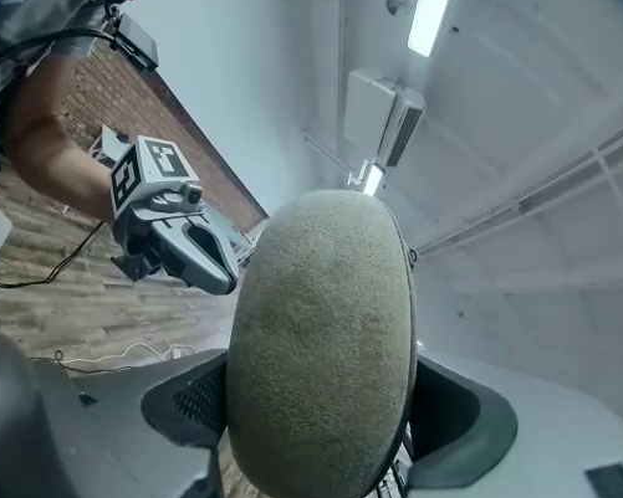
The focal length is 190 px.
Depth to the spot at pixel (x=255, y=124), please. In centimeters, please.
252.2 cm.
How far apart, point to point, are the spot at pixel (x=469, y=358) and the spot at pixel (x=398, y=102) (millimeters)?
6017 mm.
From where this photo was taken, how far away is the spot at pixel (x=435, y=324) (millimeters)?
4043 mm.
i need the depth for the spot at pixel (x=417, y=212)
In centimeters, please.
329.0 cm.
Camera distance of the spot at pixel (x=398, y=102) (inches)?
54.7 in.
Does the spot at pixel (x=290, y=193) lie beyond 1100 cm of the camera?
No.
